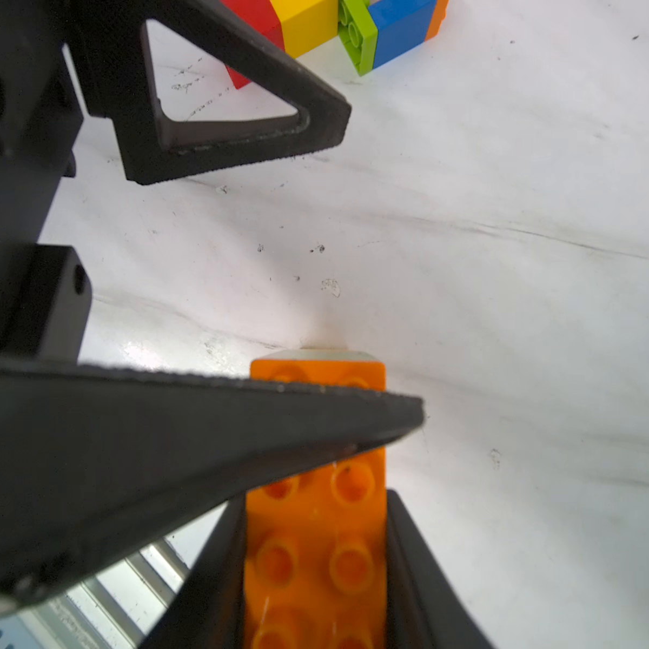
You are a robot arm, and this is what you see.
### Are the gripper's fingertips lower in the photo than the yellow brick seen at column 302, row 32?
yes

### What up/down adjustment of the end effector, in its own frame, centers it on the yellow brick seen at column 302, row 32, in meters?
0.131 m up

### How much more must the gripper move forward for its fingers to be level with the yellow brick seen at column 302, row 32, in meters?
0.209 m

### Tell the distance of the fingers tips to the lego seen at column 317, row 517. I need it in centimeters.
2.1 cm

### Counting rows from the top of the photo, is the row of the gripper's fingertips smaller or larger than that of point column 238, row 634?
smaller

